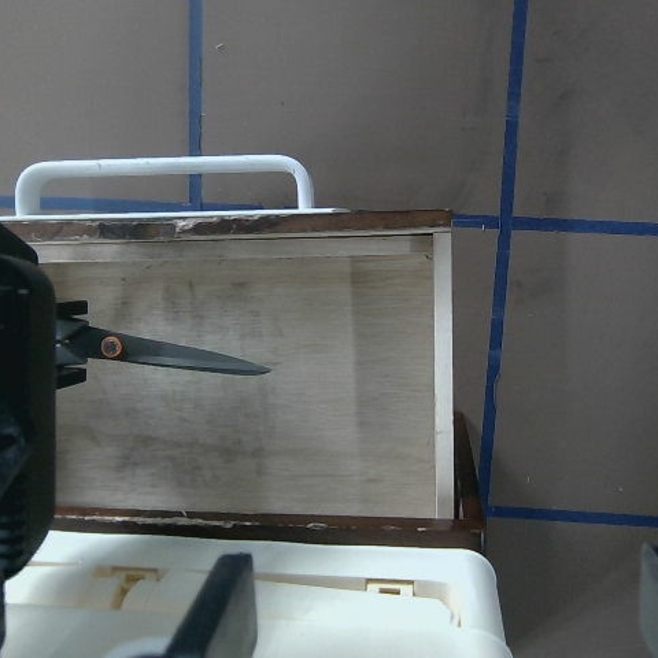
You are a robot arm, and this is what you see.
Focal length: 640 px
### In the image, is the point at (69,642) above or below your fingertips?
below

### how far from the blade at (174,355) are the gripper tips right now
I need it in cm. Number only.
21.0

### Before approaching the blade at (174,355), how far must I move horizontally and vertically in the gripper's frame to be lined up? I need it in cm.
12.6 to the left; 2.8 up

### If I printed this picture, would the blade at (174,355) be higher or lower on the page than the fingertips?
higher

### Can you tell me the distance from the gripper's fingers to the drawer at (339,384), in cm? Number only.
23.9

